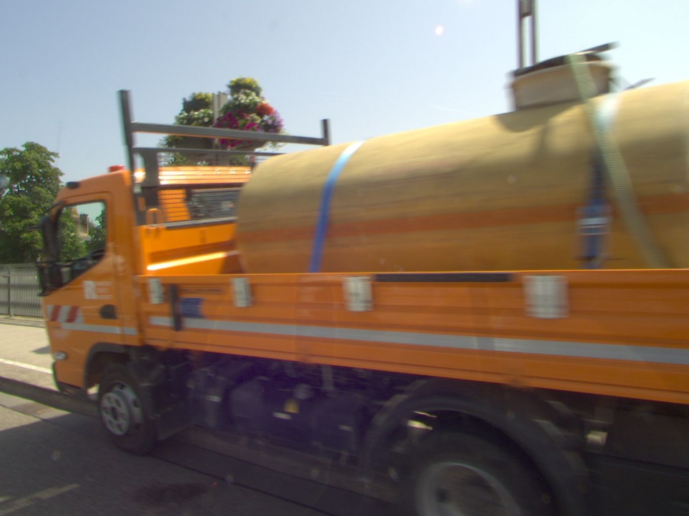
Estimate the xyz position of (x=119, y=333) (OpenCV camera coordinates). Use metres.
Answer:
(-1.67, 0.54, 3.72)

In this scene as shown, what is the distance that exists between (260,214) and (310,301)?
866 millimetres

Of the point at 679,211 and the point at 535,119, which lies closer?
the point at 679,211

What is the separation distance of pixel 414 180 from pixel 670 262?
3.87 ft

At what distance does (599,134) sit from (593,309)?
2.66 feet

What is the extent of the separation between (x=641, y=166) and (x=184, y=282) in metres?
2.75

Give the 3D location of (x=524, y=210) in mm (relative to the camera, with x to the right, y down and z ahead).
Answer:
(818, -208, 2386)

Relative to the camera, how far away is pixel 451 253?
2617 millimetres

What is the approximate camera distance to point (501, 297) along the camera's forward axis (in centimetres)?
207

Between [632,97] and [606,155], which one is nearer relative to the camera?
[606,155]

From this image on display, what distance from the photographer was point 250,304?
2.72 metres

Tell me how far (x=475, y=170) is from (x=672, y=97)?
2.85ft

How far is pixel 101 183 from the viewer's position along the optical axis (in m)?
3.78

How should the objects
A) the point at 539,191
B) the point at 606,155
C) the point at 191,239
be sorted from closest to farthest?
the point at 606,155 < the point at 539,191 < the point at 191,239

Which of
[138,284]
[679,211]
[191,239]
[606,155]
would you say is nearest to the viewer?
[679,211]

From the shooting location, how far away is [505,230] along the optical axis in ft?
7.99

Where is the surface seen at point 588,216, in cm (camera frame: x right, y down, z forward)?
(100, -16, 216)

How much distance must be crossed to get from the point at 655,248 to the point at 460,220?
80 centimetres

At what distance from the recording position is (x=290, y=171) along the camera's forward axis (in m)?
3.25

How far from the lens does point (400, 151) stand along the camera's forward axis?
2.96 meters

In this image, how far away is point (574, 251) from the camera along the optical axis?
232cm

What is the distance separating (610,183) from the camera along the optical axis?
2.20m

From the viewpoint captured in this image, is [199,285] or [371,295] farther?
[199,285]
